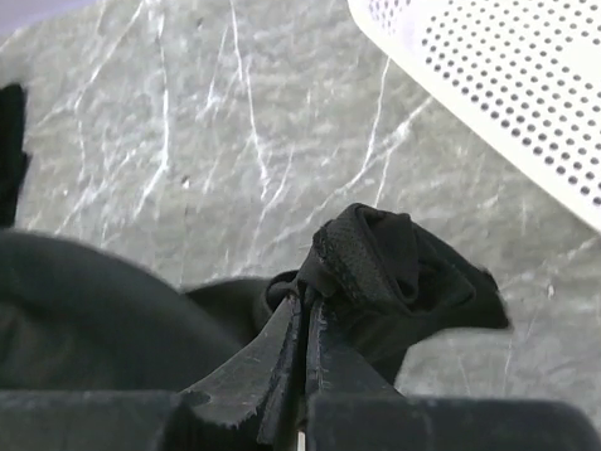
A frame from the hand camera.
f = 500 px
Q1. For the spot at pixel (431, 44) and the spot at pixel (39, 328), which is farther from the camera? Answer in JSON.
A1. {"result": "spot at pixel (431, 44)"}

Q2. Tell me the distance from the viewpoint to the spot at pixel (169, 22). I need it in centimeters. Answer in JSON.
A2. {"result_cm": 61.3}

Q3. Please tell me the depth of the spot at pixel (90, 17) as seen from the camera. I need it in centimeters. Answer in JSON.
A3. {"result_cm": 68.1}

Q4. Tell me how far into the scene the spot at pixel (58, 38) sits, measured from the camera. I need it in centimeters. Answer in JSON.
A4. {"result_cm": 69.7}

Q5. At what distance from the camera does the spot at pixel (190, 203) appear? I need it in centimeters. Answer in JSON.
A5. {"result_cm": 52.2}

